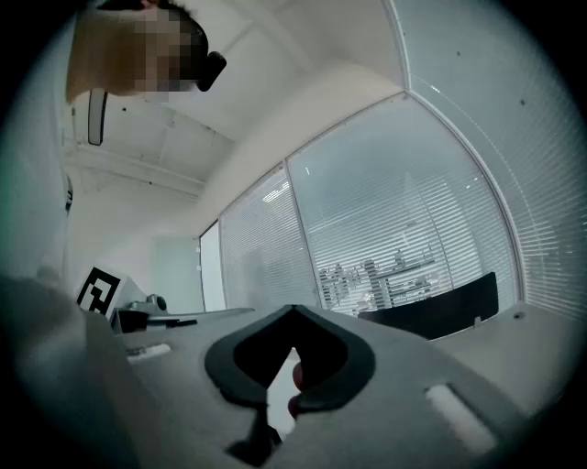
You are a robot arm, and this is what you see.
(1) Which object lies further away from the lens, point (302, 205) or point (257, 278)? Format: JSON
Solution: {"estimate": "point (257, 278)"}
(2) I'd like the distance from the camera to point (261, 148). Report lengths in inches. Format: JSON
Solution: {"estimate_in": 55.5}
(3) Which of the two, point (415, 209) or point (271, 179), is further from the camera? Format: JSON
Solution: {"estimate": "point (271, 179)"}
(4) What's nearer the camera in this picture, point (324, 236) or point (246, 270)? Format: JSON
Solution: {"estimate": "point (324, 236)"}
